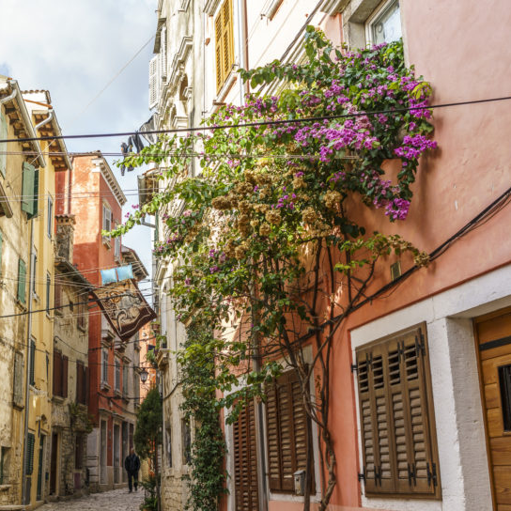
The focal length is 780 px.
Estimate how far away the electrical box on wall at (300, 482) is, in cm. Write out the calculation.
Edges: (299, 469), (299, 495)
Physical size ≈ 27.6 cm
Size in the image = 495 - 469 = 26 px
Depth = focal length · physical size / size in the image = 780 · 27.6 / 26 = 828.0 cm
